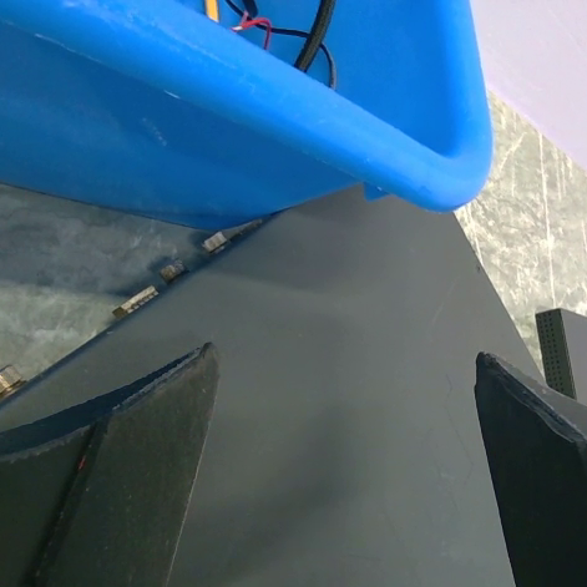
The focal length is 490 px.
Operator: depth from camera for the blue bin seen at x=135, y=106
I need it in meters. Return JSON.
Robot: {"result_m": 0.118}
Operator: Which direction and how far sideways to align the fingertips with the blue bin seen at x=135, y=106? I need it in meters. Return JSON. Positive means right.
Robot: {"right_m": -0.050}
